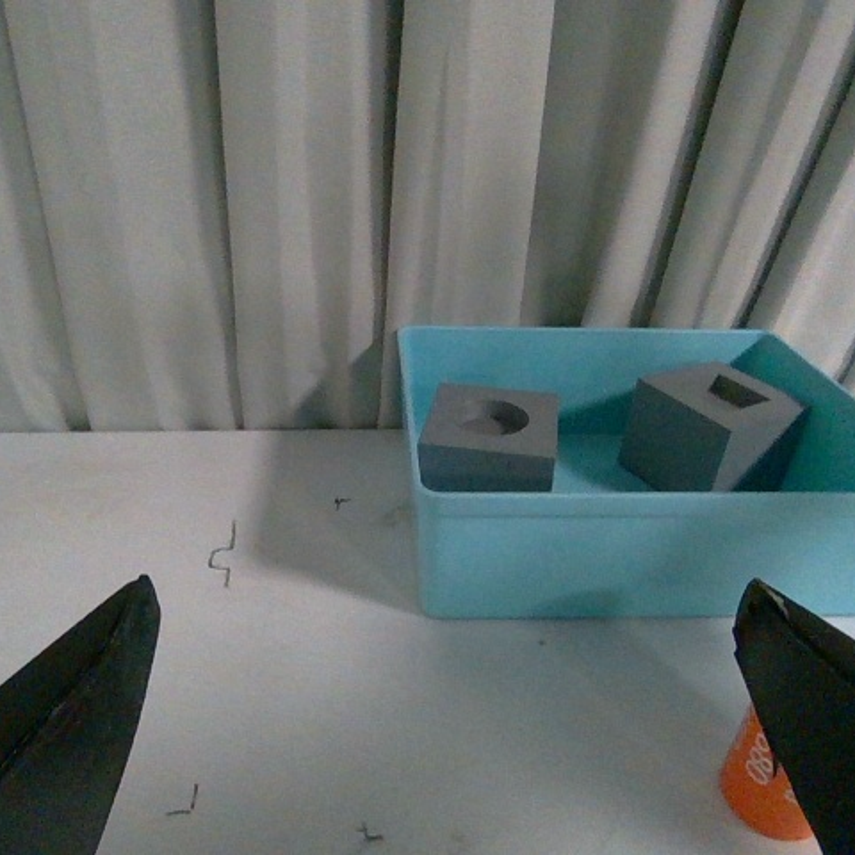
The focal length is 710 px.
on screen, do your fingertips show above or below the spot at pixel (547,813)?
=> In the picture, the fingertips are above the spot at pixel (547,813).
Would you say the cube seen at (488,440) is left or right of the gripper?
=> Right, as far as I can tell.
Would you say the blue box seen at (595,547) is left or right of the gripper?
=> Right, as far as I can tell.
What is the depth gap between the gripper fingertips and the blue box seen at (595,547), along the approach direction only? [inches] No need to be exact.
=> About 10in.
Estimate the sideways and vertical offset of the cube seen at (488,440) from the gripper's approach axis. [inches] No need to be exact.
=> The in-plane displacement from the gripper axis to the cube seen at (488,440) amounts to 3in to the right and 6in down.
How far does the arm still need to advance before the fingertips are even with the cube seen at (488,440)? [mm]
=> Around 316mm to go.
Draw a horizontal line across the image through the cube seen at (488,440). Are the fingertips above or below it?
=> The fingertips appear below the cube seen at (488,440) in the image.
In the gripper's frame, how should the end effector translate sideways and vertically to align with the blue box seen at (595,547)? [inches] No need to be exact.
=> The gripper should go 5in to the right and 7in down.
